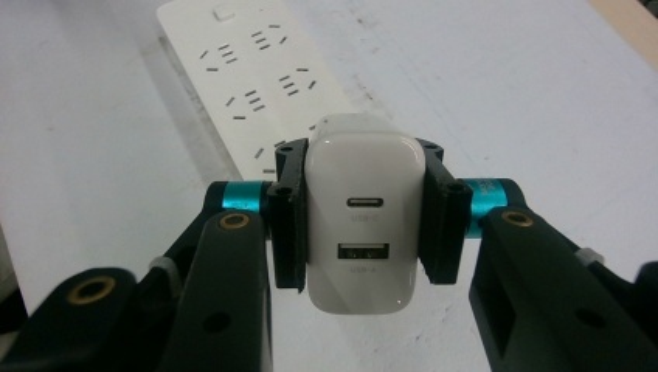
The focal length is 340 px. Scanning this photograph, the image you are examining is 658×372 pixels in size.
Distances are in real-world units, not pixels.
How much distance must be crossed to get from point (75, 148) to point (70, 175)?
0.02 meters

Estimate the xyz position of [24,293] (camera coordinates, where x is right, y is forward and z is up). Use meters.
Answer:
(-0.181, 0.199, -0.064)

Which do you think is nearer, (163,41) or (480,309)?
(480,309)

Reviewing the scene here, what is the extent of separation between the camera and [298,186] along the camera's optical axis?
0.285 ft

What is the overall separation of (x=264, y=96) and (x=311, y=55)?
4.6cm

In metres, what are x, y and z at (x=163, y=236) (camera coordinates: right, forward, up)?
(-0.105, 0.215, -0.032)

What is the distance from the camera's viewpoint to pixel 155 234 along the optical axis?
8.48 inches

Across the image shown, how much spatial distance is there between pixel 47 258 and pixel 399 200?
22.7 centimetres

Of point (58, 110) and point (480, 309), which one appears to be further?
point (58, 110)

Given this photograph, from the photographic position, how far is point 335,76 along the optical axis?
0.26 metres

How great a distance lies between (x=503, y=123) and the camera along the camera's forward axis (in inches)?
10.19

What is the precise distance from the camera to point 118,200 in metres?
0.22

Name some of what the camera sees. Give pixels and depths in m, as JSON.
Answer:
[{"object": "white USB charger", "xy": [360, 222], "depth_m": 0.097}]

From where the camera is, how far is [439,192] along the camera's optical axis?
86 millimetres

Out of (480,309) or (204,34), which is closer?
(480,309)

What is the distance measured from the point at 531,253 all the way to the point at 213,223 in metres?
0.07

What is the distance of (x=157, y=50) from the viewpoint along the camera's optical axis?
0.853ft

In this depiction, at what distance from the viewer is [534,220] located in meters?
0.07
